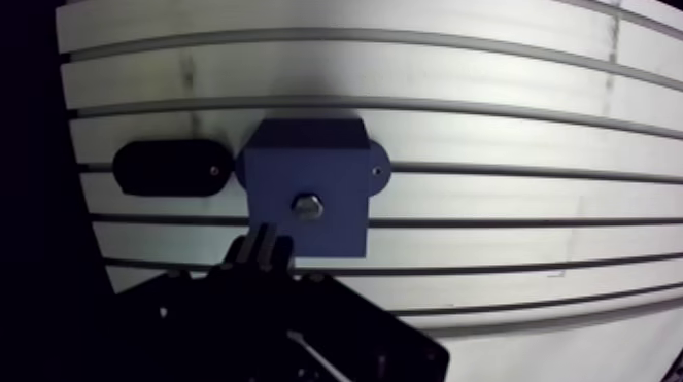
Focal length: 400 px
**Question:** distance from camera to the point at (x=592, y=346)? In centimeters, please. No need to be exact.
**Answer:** approximately 39 centimeters

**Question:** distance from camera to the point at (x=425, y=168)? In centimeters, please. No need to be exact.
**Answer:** approximately 31 centimeters

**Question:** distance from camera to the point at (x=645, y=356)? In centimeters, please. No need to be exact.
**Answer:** approximately 41 centimeters

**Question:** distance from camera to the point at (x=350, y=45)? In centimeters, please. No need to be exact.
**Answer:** approximately 27 centimeters

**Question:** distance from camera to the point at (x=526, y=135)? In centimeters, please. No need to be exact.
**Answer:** approximately 30 centimeters

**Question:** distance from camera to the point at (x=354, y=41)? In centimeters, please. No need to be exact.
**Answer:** approximately 27 centimeters

